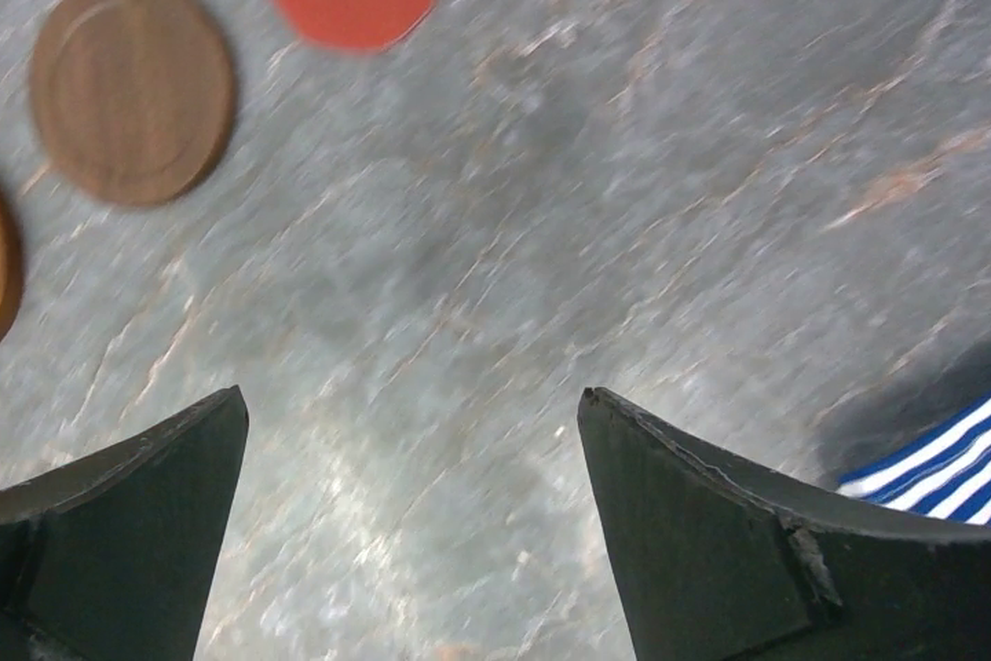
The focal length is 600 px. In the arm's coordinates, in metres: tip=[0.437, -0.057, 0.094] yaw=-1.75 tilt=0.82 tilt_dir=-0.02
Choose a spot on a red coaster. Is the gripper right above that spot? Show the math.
Red coaster: pixel (357, 30)
Going straight down, the gripper lands at: (448, 357)
Error right in the picture ≈ -0.035 m
Error up in the picture ≈ 0.124 m
Picture right, in the arm's axes = (cos(yaw), sin(yaw)) = (cos(-1.75), sin(-1.75)) = (-0.178, -0.984)
Picture up, in the arm's axes = (-sin(yaw), cos(yaw)) = (0.984, -0.178)
Move = error right * picture right + error up * picture up = -0.035 * (-0.178, -0.984) + 0.124 * (0.984, -0.178) = (0.128, 0.012) m
Goal = tip + move = (0.437, -0.057) + (0.128, 0.012) = (0.565, -0.045) m
Distance to move = sqrt(0.128^2 + 0.012^2) = 0.129 m
Lined up (within 0.02 m)? 0.129 >= 0.02, so no
